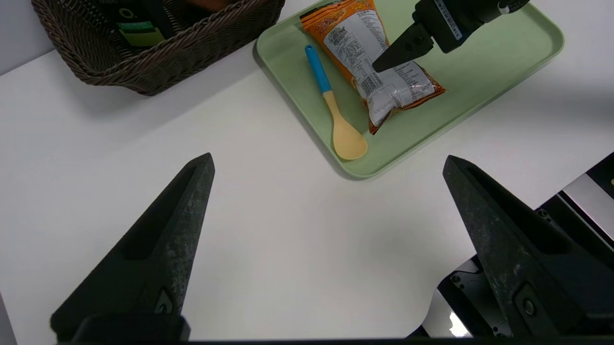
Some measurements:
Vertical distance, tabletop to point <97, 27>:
3.4 cm
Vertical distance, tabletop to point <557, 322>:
30.3 cm
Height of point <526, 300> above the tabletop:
29.3 cm
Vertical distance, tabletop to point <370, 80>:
5.4 cm
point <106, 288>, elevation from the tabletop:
31.1 cm
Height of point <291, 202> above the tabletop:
0.0 cm
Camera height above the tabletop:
38.0 cm
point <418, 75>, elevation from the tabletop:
5.8 cm
